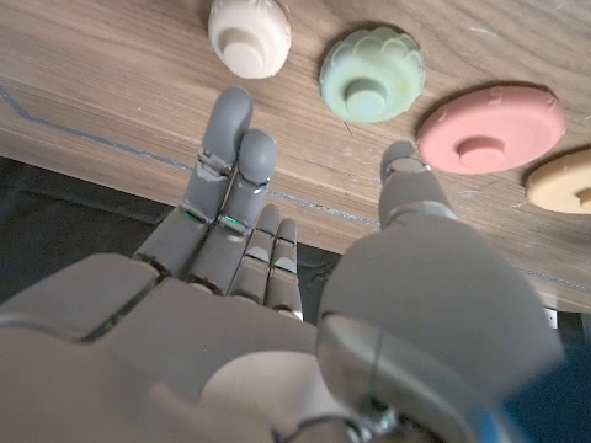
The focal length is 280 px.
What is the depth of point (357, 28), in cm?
15.9
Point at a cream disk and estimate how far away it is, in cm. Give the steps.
Location: (250, 36)
Endpoints: (209, 39), (291, 39)
Apparent size = 291 - 209 = 82 px
Actual size: about 4.9 cm
Distance from the camera = focal length * actual size / apparent size = 280 * 4.9 / 82 = 16.7 cm
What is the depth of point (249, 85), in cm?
22.1
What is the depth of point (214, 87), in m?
0.23
